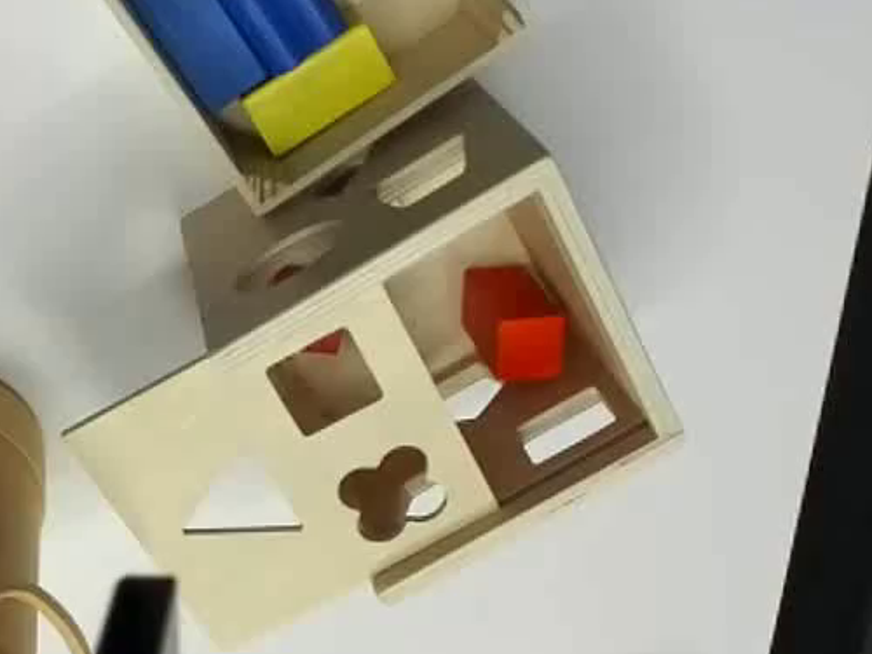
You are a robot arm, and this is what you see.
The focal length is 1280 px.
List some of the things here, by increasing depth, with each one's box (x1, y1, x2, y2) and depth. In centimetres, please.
wooden shape sorter box: [66, 85, 680, 647]; 49.6 cm
yellow block: [242, 24, 394, 157]; 52.3 cm
red block: [462, 265, 567, 382]; 54.6 cm

